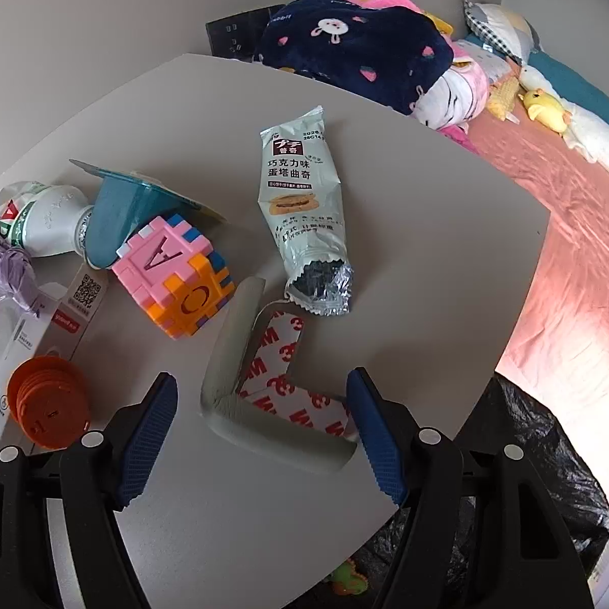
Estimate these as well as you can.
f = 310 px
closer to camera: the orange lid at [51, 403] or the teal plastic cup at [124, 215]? the orange lid
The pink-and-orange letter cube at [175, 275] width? roughly 2.1 inches
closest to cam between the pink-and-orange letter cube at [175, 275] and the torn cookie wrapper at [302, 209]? the pink-and-orange letter cube
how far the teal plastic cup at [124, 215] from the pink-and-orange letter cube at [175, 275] roughly 1.8 inches
